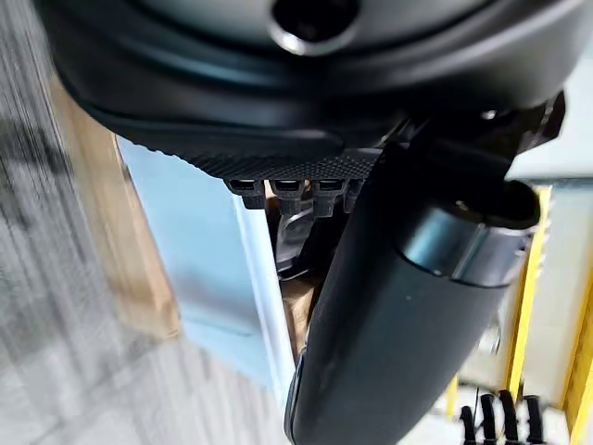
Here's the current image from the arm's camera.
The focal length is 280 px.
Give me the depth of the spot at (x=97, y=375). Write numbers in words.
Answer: Sixty-three centimetres.
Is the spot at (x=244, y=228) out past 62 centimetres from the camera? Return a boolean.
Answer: False
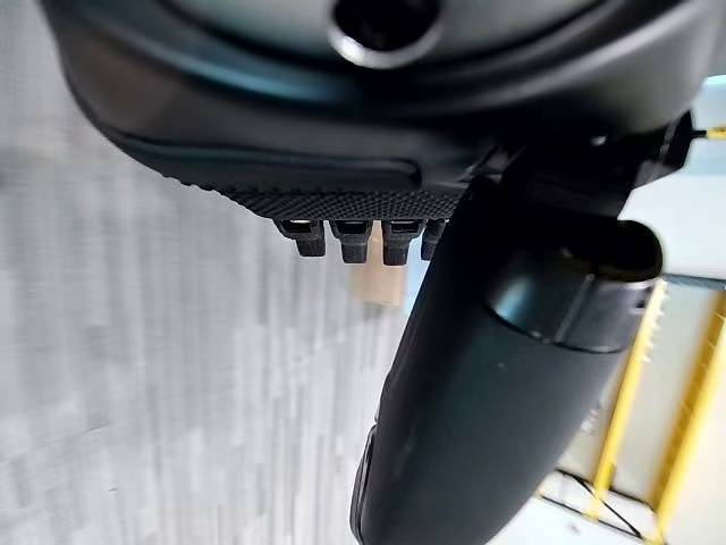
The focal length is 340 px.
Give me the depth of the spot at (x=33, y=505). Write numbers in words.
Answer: Fifty-five centimetres.
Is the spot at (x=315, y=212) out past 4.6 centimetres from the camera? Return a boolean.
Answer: True
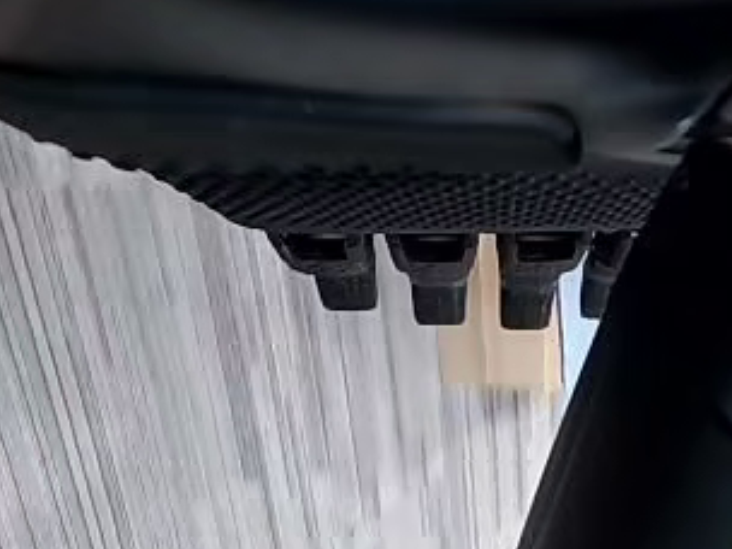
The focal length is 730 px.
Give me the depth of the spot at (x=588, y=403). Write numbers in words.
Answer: Six centimetres.
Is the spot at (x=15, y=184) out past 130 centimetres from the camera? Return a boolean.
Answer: False
